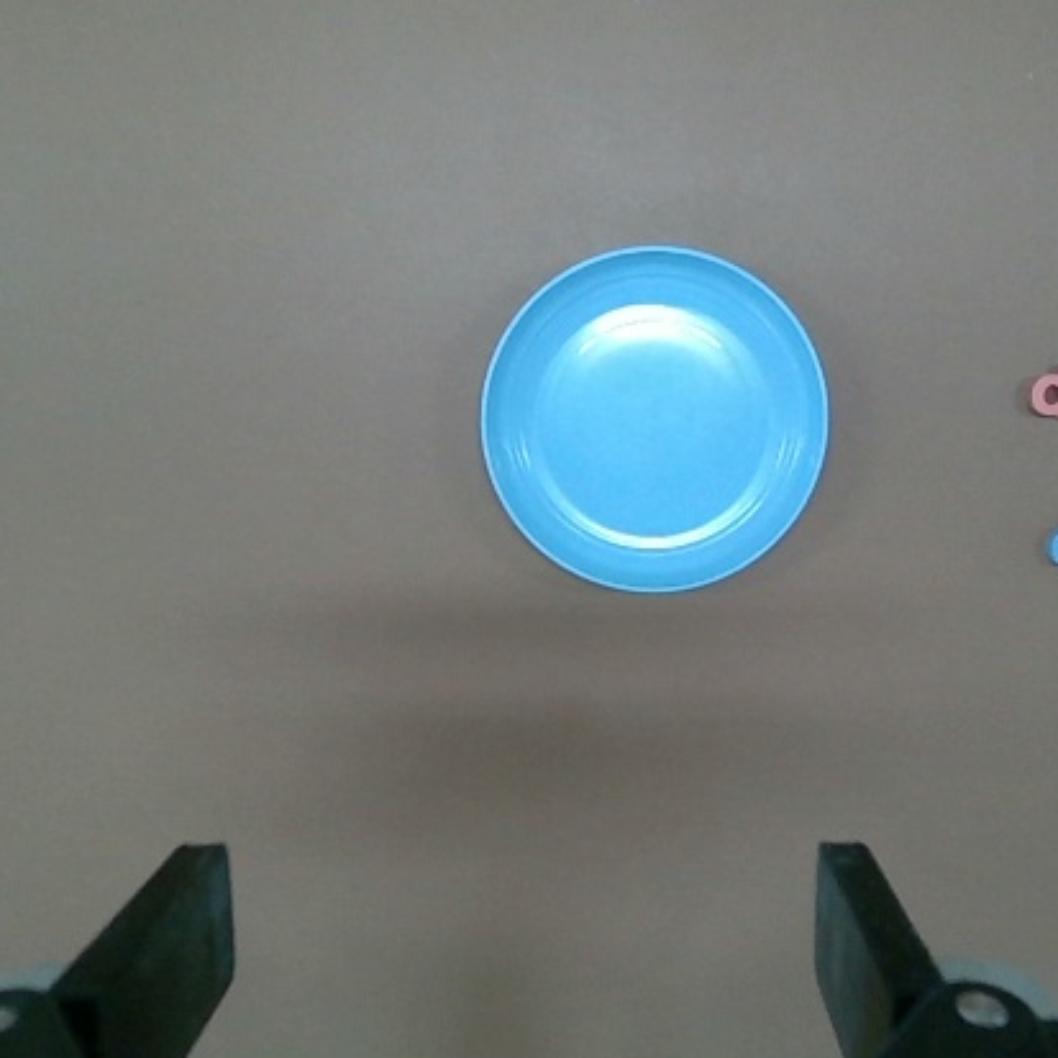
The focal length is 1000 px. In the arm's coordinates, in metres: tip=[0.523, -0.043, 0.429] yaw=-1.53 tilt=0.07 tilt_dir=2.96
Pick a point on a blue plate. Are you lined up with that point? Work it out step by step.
Blue plate: pixel (654, 416)
Where the gripper would land: (582, 485)
Error right in the picture ~ 0.043 m
Error up in the picture ~ 0.039 m
Picture right, in the arm's axes = (cos(yaw), sin(yaw)) = (cos(-1.53), sin(-1.53)) = (0.041, -0.999)
Picture up, in the arm's axes = (-sin(yaw), cos(yaw)) = (0.999, 0.041)
Move = error right * picture right + error up * picture up = 0.043 * (0.041, -0.999) + 0.039 * (0.999, 0.041) = (0.041, -0.041) m
New position = tip + move = (0.523, -0.043) + (0.041, -0.041) = (0.564, -0.084) m
Length of the move = sqrt(0.041**2 + (-0.041)**2) = 0.058 m
Lined up (within 0.02 m)? 0.058 >= 0.02, so no
